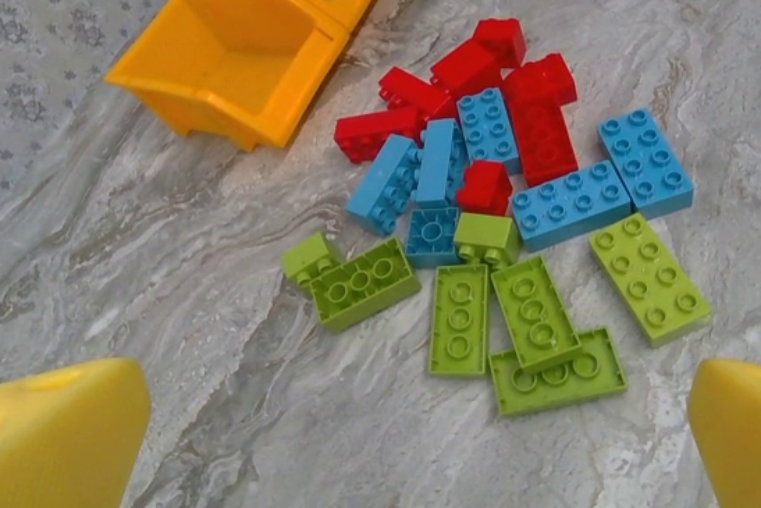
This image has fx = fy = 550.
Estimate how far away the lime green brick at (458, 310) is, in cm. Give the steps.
Actual span: about 6.3 cm
Edges: (458, 266), (458, 375)
Apparent span = 375 - 266 = 109 px
Depth = focal length * actual span / apparent span = 550 * 6.3 / 109 = 31.8 cm
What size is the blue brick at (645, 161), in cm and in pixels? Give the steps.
Actual span: about 6.6 cm
Edges: (622, 116), (672, 212)
Apparent span = sqrt((672 - 622)^2 + (212 - 116)^2) = 108 px
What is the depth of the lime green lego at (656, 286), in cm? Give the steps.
Actual span: about 6.5 cm
Edges: (617, 223), (685, 333)
Apparent span = sqrt((685 - 617)^2 + (333 - 223)^2) = 129 px
Depth = focal length * actual span / apparent span = 550 * 6.5 / 129 = 27.7 cm
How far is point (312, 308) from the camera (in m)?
0.365
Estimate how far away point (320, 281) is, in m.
0.350
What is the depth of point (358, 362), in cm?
33.1
